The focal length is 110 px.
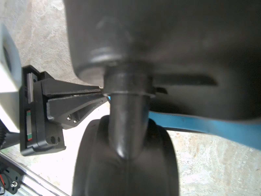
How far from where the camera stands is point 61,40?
26.7 centimetres

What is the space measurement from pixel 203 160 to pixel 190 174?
1.61 inches

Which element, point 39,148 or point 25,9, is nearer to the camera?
point 39,148

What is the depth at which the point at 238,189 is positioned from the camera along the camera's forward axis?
0.788ft

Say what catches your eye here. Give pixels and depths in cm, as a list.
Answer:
- black spinner wheel (125, 161): 5.1 cm

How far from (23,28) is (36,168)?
1.194 feet

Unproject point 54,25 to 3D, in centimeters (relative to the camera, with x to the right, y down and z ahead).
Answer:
(-19.1, -17.1, 26.8)

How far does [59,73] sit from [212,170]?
0.41 metres

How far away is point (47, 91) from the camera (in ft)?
0.39

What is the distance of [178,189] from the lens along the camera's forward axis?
2.01 inches

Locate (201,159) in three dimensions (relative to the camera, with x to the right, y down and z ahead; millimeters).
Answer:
(151, 124, 244)

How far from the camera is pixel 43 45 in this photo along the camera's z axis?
271 millimetres

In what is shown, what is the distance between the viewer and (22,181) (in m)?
0.28

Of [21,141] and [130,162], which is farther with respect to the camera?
[21,141]

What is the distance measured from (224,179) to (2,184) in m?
0.58

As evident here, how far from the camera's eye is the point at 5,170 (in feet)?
0.90

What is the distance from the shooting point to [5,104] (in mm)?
86

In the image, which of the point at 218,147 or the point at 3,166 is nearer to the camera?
the point at 218,147
